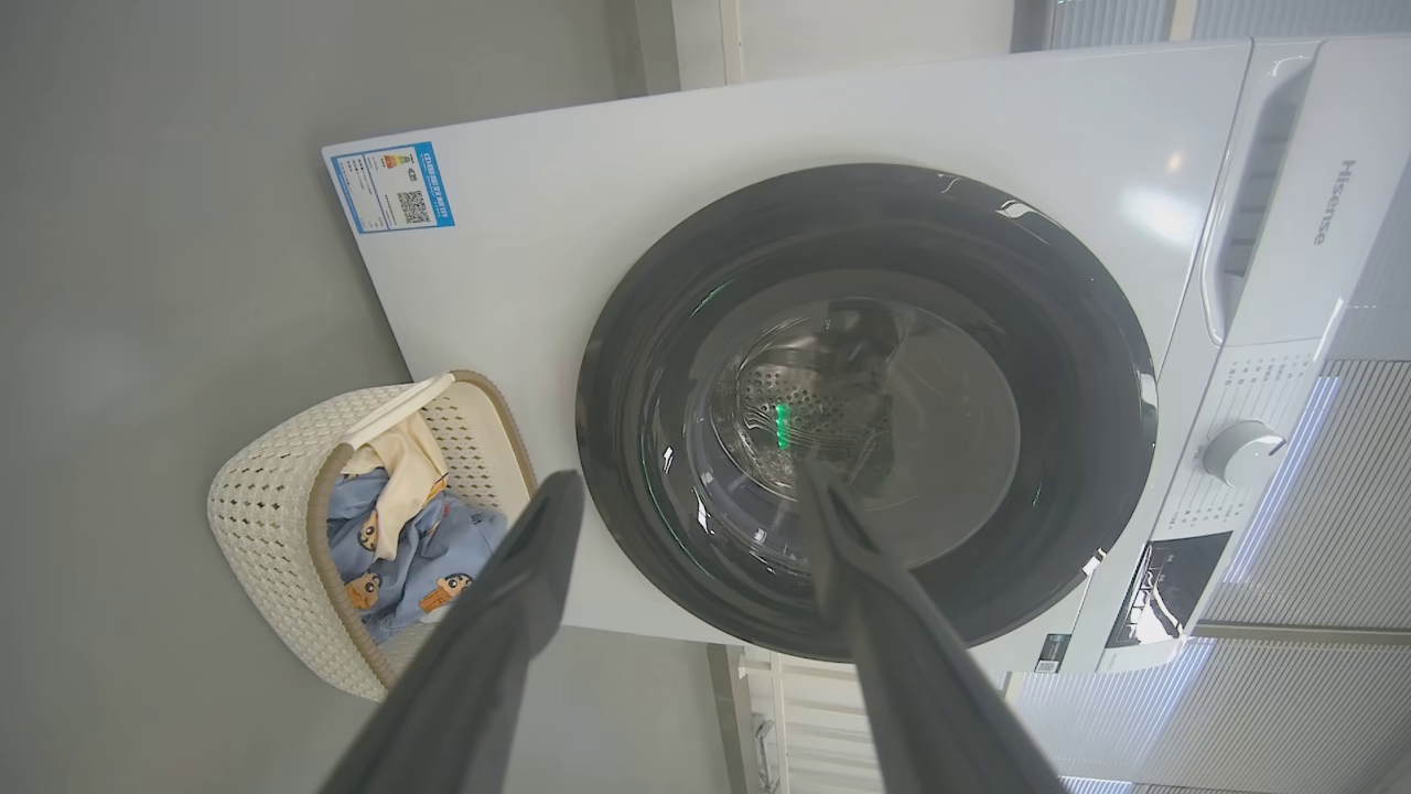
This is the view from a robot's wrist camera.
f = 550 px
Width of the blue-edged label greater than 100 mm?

nope

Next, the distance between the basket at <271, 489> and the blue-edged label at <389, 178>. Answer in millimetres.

264

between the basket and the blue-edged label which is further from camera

blue-edged label

